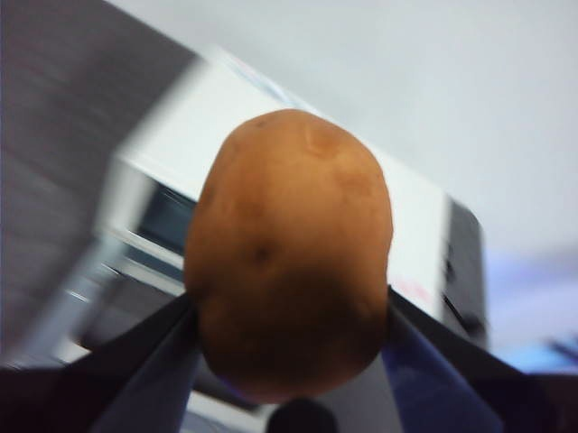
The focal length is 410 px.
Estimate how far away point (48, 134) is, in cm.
53.5
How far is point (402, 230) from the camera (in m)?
0.478
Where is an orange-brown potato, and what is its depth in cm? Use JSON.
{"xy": [290, 238], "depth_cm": 9.3}
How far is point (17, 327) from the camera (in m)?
0.424
